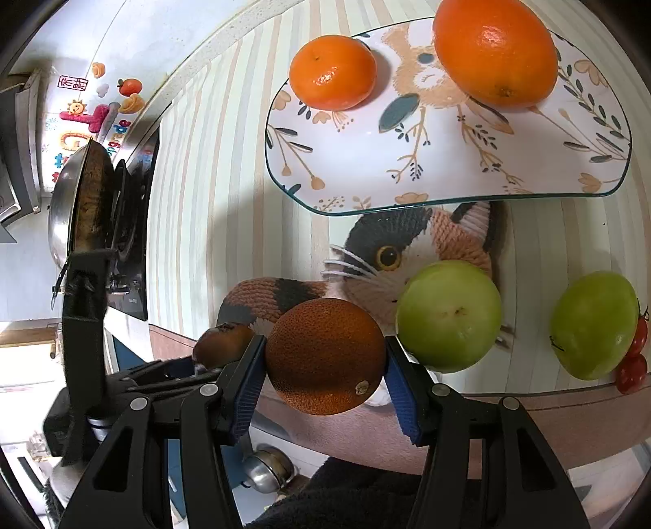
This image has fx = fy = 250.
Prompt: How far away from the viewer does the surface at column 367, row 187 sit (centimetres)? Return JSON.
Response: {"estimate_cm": 15.0}

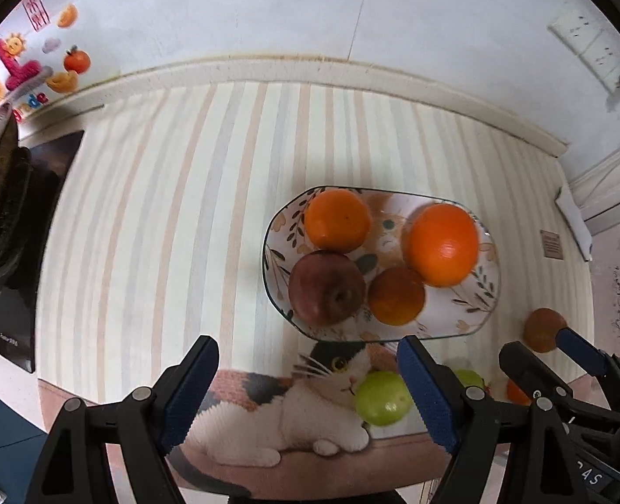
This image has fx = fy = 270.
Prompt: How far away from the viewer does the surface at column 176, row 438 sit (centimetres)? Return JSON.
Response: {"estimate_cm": 6.2}

